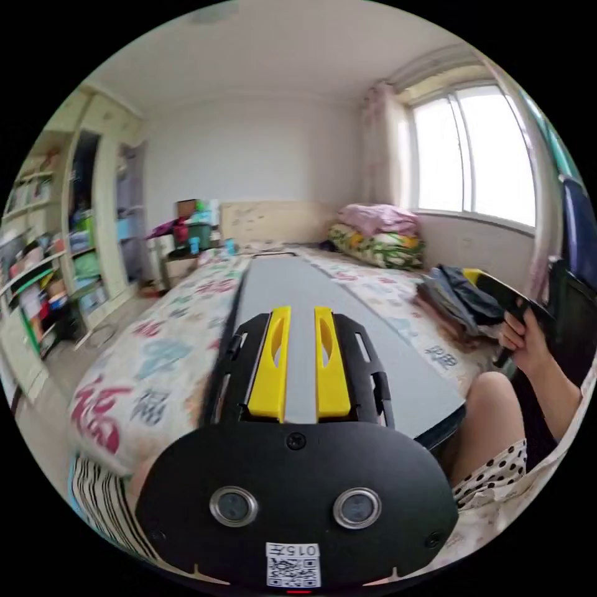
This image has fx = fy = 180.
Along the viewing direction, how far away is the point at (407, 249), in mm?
Its depth is about 1560 millimeters.

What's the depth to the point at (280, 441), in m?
0.046 meters from the camera.

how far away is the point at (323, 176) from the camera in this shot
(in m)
About 2.302 meters.

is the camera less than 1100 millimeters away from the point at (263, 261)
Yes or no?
no

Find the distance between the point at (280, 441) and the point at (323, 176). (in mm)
Looks like 3070 millimeters.

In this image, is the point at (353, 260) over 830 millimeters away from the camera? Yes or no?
yes

